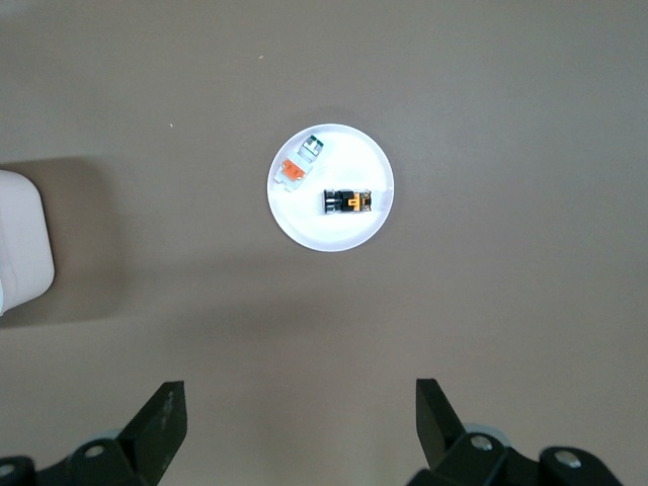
* **the spot at (137, 333) distance from viewpoint:** 62.9 centimetres
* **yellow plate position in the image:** no yellow plate in this image
* **distance camera to the small white plate:** 59.5 centimetres
